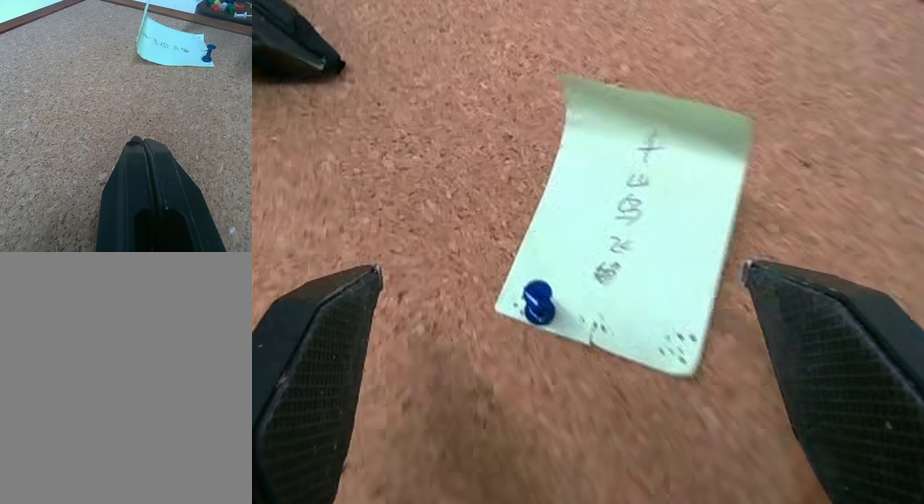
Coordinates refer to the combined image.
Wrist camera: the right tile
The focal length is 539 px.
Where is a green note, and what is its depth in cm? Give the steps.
Position in the image: (638, 223)
Edge pixels: (544, 194), (728, 251)
Apparent size = sqrt((728 - 544)^2 + (251 - 194)^2) = 193 px
True size: about 5.2 cm
Distance from the camera = focal length * true size / apparent size = 539 * 5.2 / 193 = 14.5 cm
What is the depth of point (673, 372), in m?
0.13
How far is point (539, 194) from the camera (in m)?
0.15
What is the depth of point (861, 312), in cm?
7.3
